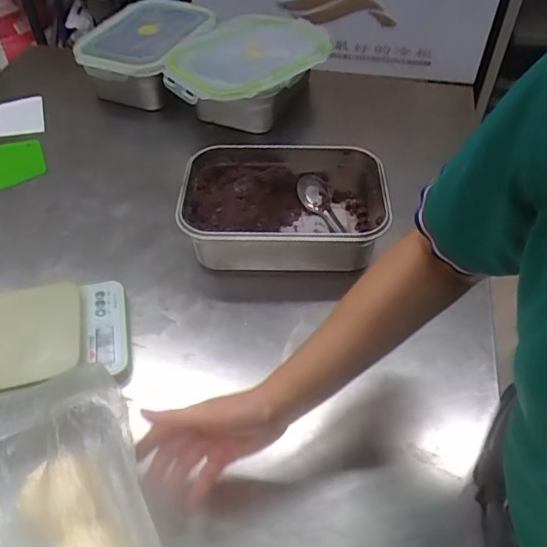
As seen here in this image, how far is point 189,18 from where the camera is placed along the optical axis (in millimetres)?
1115

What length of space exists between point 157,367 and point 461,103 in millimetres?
938

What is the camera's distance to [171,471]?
48.3cm

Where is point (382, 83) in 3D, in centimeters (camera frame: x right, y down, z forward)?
(24.2, -42.2, 111.1)

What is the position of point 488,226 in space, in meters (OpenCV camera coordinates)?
(0.136, -0.030, 0.318)

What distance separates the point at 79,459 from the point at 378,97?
0.981m

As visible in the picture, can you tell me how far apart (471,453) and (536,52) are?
1.748 m

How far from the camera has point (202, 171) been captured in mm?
763

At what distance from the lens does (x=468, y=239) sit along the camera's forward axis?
341mm

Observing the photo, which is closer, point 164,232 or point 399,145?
point 164,232

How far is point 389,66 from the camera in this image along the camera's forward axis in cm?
222.7

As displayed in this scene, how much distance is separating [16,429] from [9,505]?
0.065m

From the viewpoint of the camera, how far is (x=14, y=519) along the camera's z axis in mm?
420

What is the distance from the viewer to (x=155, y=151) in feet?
3.411

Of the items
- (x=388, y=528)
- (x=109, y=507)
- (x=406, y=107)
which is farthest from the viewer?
(x=406, y=107)

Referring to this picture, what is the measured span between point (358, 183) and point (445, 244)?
1.459 ft

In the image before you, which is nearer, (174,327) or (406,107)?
(174,327)

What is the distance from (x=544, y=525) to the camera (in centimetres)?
27.9

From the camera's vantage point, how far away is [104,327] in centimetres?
63.4

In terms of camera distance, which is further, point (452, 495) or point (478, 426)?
point (478, 426)

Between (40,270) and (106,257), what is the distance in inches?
4.06

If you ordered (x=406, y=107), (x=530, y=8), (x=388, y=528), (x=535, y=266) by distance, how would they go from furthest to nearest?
1. (x=530, y=8)
2. (x=406, y=107)
3. (x=388, y=528)
4. (x=535, y=266)

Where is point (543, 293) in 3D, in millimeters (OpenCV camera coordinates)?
(144, 10, 267)
